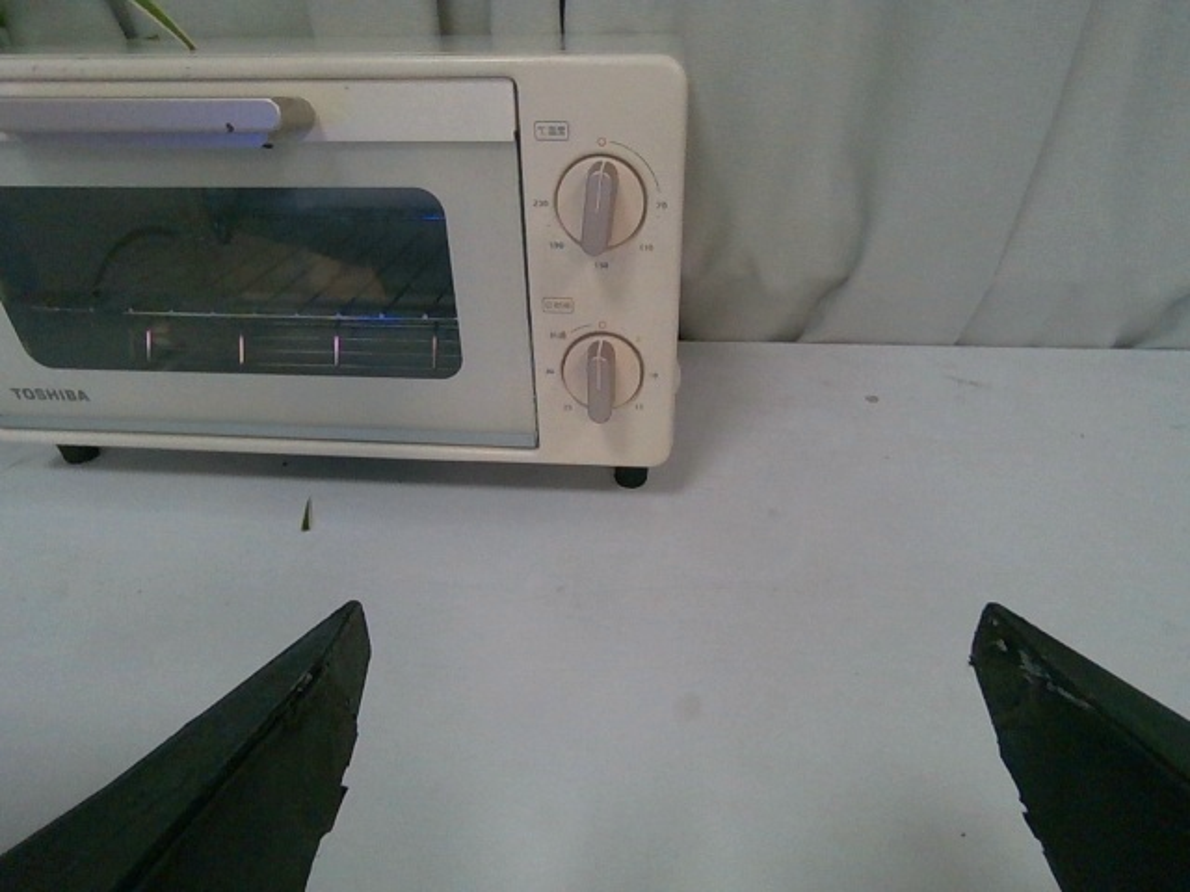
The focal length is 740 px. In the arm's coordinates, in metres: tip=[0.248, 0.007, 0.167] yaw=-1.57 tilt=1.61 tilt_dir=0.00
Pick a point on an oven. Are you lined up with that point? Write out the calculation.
Oven: at (488, 262)
Spot straight below the gripper: below the picture
Gap right in the picture ≈ -0.054 m
Gap up in the picture ≈ 0.233 m
Picture right, in the arm's axes = (cos(yaw), sin(yaw)) = (cos(-1.57), sin(-1.57)) = (0.001, -1.000)
Picture up, in the arm's axes = (-sin(yaw), cos(yaw)) = (1.000, 0.001)
Move = gap right · picture right + gap up · picture up = -0.054 · (0.001, -1.000) + 0.233 · (1.000, 0.001) = (0.233, 0.054) m
Goal = tip + move = (0.248, 0.007) + (0.233, 0.054) = (0.481, 0.061) m
Length of the move = √(0.233² + 0.054²) = 0.239 m
Lined up (within 0.02 m)? 0.239 ≥ 0.02, so no
